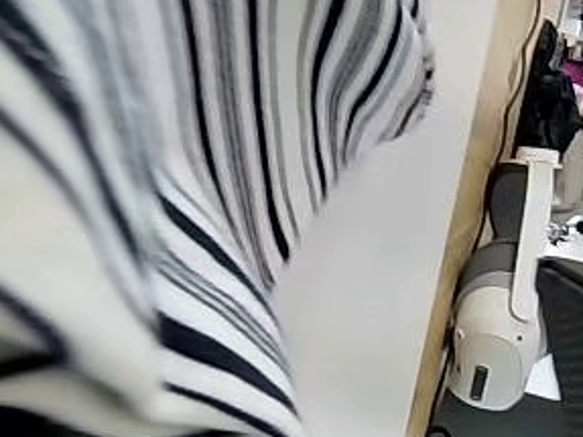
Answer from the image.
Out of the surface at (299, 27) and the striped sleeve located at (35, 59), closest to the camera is the striped sleeve located at (35, 59).
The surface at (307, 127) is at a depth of 122 mm.
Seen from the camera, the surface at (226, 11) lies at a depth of 96 mm.
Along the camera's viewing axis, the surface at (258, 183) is 117 mm out.
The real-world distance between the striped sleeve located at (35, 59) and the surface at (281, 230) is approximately 72 mm.
